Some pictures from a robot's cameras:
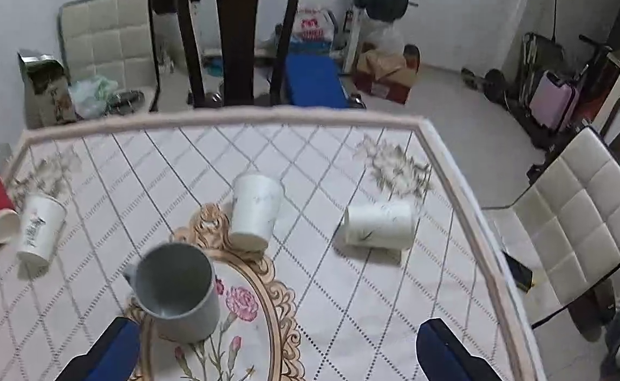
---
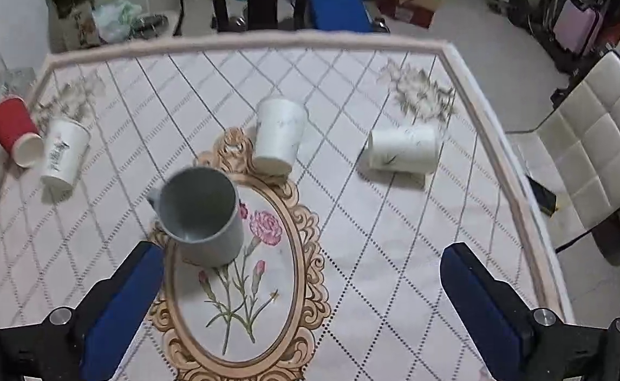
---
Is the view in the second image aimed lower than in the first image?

yes

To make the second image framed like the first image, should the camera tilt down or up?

up

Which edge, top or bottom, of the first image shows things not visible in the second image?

top

